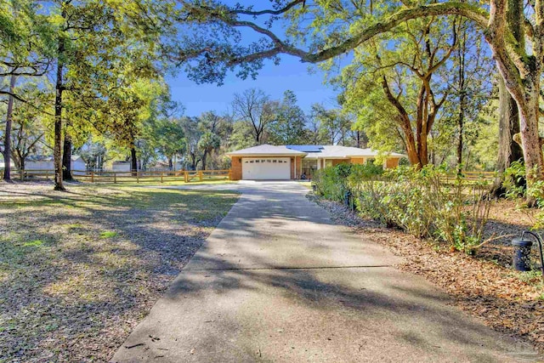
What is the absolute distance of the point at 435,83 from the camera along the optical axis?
62.8 ft

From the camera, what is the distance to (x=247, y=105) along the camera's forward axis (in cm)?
3819

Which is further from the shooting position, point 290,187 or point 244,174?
point 244,174

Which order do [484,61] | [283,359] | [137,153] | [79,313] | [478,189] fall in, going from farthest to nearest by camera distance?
[137,153] → [484,61] → [478,189] → [79,313] → [283,359]

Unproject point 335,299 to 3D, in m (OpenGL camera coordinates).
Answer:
(0.61, -1.14, -2.81)

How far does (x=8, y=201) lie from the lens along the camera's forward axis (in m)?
9.73

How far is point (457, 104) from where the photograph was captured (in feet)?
60.5

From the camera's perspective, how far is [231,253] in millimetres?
4371

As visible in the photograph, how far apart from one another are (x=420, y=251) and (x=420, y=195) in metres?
0.84

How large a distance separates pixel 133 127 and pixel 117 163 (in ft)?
153

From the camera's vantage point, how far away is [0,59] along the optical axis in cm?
1001

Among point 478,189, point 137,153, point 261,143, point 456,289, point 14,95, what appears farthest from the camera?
point 261,143

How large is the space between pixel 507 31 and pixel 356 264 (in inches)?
248

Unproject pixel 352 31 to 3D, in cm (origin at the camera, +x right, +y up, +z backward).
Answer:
(334, 623, -1208)

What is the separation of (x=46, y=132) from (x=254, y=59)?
510 inches

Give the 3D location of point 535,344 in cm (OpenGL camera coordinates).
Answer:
(186, -115, -205)

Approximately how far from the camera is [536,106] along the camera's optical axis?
5809 millimetres

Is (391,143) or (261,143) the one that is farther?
(261,143)

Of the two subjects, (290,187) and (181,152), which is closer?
(290,187)

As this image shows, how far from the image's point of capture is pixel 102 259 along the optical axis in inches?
158

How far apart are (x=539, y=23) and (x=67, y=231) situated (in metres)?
10.5

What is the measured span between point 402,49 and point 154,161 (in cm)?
4621

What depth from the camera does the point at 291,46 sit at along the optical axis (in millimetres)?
8055
